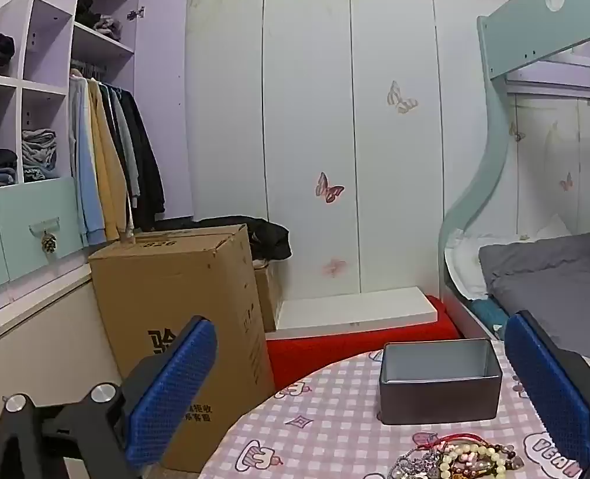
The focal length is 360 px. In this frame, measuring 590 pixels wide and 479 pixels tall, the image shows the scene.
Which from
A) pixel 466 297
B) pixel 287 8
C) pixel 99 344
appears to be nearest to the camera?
pixel 99 344

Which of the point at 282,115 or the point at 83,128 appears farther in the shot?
the point at 282,115

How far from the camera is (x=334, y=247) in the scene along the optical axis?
1.60 m

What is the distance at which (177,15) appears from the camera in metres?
1.36

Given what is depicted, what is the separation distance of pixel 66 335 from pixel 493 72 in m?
1.85

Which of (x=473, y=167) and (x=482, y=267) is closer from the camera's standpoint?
(x=482, y=267)

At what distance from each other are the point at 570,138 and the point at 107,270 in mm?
2038

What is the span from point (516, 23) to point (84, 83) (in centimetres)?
159.1

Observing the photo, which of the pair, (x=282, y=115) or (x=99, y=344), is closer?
(x=99, y=344)

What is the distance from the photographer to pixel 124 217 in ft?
3.90

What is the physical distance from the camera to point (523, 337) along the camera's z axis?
8.8 centimetres

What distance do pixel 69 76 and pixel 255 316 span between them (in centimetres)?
105.1

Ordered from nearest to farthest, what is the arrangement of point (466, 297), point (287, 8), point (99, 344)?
point (99, 344) → point (466, 297) → point (287, 8)

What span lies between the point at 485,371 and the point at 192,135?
146.8 centimetres

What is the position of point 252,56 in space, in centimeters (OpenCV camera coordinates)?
(-21.4, -79.2, 144.0)

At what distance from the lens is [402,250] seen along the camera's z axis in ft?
5.20

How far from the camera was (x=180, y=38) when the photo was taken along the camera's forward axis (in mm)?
1387

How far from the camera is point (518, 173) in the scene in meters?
1.45

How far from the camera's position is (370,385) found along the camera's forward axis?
0.47 meters

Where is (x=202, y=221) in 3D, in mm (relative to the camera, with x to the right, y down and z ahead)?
(-399, -74, 1513)

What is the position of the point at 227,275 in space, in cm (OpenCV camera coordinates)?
(-17.6, 9.3, 92.8)

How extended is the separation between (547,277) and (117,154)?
1654 millimetres

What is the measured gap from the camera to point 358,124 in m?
1.47
